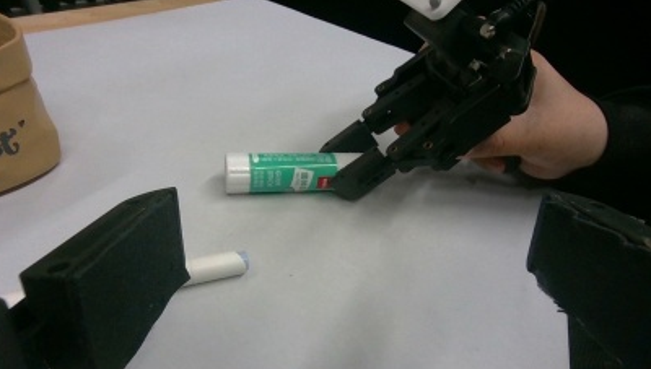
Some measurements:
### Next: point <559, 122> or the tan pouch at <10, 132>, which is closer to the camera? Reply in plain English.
Comparing point <559, 122> with the tan pouch at <10, 132>, the nearer to the camera is the tan pouch at <10, 132>.

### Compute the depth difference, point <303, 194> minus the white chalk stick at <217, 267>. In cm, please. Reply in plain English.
Along the viewing axis, point <303, 194> lies beyond the white chalk stick at <217, 267> by 7 cm.

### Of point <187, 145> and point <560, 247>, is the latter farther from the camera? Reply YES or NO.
NO

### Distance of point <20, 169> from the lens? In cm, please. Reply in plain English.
The distance from the camera to point <20, 169> comes out to 19 cm.

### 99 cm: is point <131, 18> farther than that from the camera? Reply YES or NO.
NO

